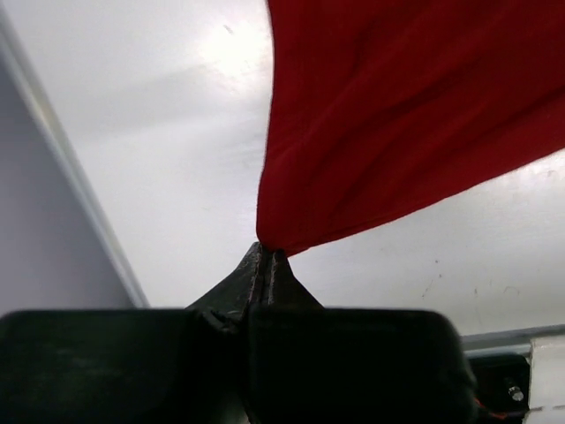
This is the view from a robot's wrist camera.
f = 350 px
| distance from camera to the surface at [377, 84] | 0.21 metres |
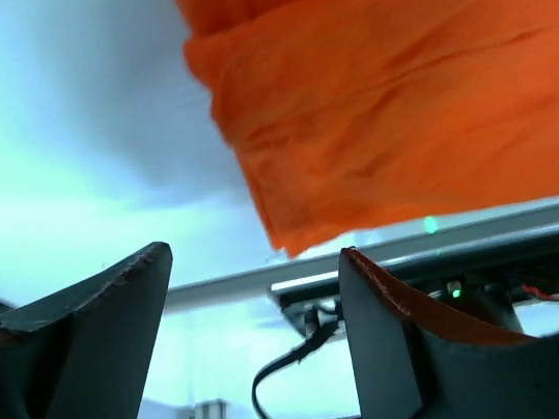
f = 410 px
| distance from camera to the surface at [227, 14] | 0.10 metres |
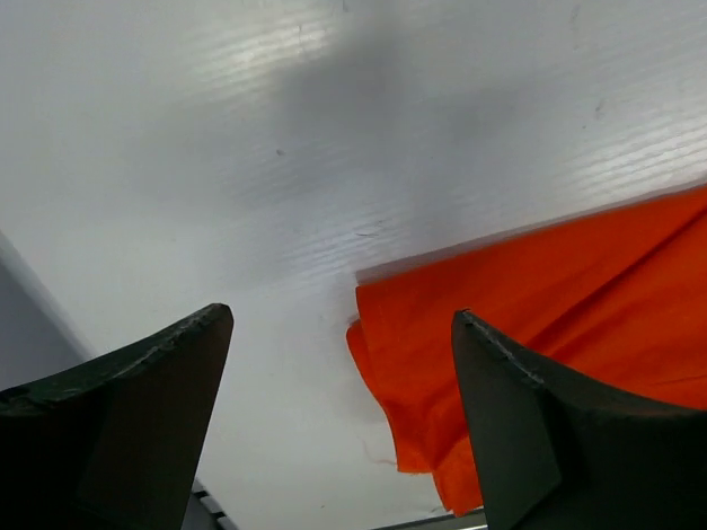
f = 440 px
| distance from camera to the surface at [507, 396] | 0.09 metres |
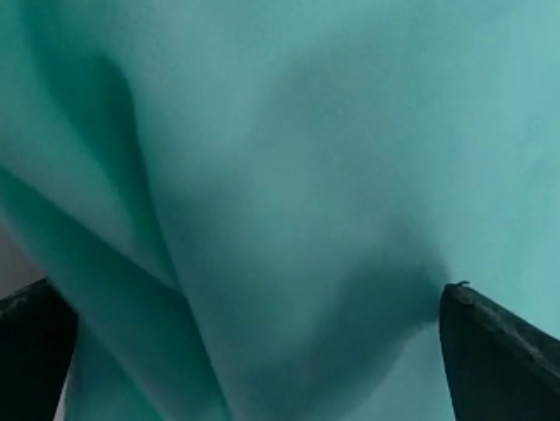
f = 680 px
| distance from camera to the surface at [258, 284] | 0.14 metres |
